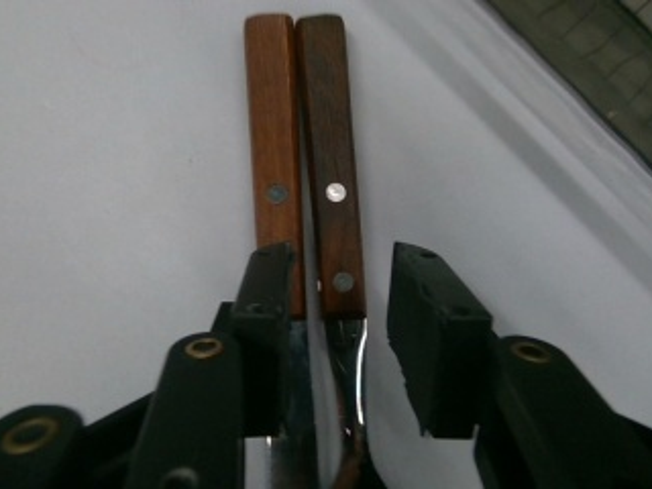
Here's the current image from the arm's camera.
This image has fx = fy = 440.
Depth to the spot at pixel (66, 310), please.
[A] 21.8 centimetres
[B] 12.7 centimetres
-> B
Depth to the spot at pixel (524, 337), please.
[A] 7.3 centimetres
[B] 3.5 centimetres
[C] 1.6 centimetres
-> A
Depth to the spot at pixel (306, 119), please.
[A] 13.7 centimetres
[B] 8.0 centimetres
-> A
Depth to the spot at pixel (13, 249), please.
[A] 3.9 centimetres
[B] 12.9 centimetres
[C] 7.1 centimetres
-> B
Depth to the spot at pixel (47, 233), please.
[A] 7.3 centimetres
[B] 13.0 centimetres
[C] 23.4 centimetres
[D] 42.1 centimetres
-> B
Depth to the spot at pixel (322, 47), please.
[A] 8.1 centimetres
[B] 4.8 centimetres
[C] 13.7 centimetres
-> C
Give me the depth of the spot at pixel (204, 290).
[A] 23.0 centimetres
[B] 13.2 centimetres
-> B
